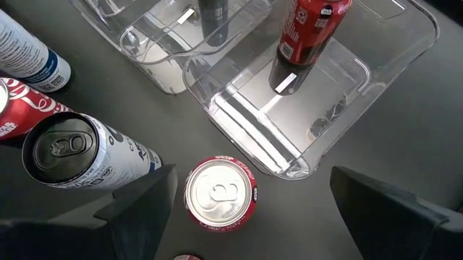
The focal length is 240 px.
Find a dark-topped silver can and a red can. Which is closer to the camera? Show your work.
Dark-topped silver can: at (62, 151), depth ≈ 16.8 cm
Red can: at (219, 194), depth ≈ 19.3 cm
Compare the depths: 16.8 < 19.3
Answer: dark-topped silver can
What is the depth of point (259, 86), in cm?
35.6
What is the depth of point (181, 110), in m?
0.345
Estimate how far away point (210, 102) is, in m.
0.349
